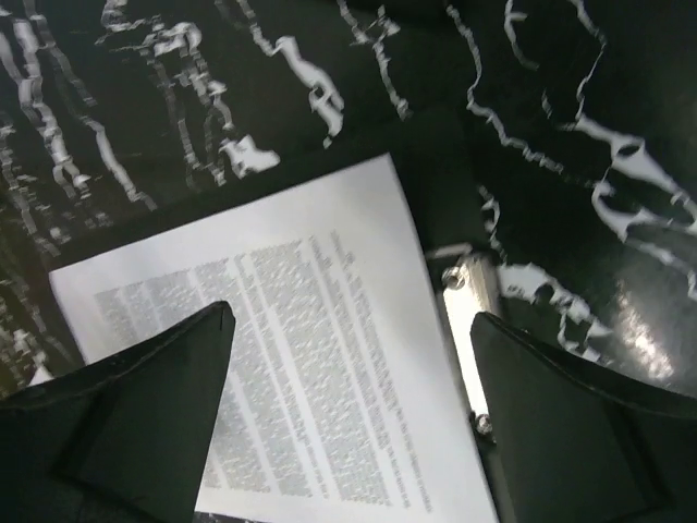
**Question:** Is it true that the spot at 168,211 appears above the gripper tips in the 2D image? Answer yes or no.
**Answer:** yes

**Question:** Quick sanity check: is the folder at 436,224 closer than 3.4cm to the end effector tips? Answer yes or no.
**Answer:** no

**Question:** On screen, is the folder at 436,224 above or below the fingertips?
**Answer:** above

